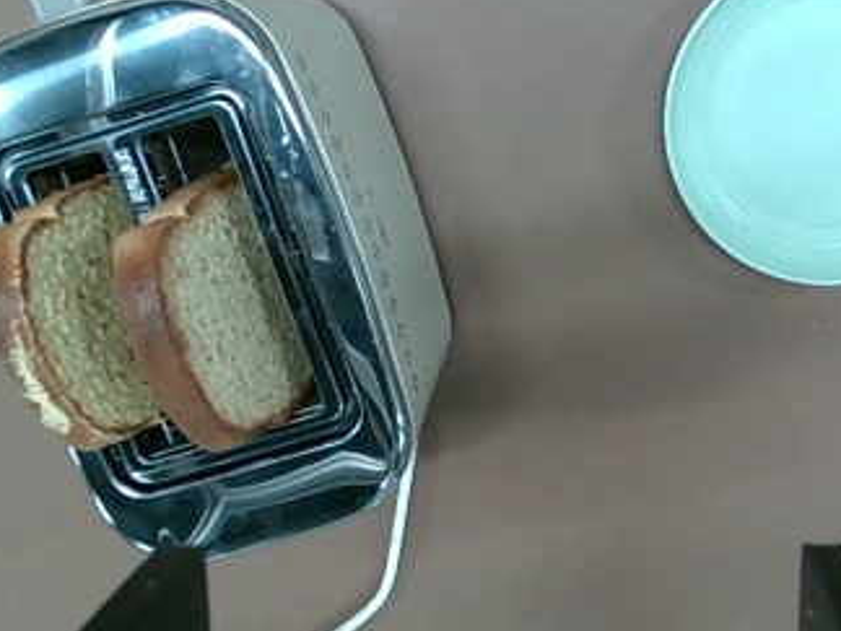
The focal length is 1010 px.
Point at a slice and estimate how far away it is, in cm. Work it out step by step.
Location: (203, 302)
Edges: (162, 202), (252, 435)
Size in pixels = sqrt((252 - 162)^2 + (435 - 202)^2) = 250 px
Physical size ≈ 10.2 cm
Depth = focal length * physical size / size in pixels = 1010 * 10.2 / 250 = 41.2 cm
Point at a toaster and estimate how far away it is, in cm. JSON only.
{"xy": [157, 89], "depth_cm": 41.4}
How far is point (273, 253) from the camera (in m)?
0.430
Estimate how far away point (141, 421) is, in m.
0.426
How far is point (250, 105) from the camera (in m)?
0.417
